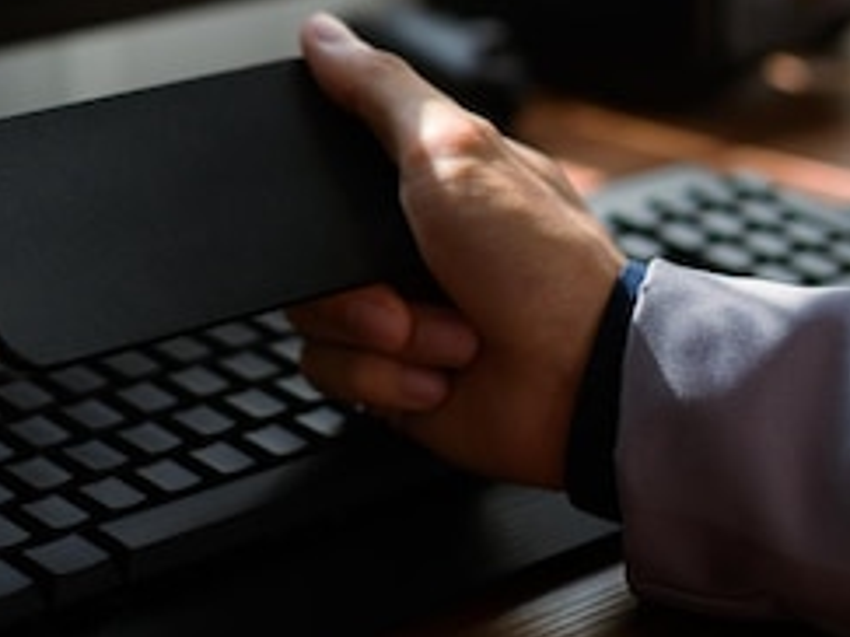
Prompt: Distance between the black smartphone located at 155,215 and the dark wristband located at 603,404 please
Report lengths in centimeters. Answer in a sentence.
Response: Taking depth into account, the black smartphone located at 155,215 and the dark wristband located at 603,404 are 12.8cm apart.

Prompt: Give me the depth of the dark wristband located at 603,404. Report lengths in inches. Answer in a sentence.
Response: The z-distance from the camera to the dark wristband located at 603,404 is 37.8in.

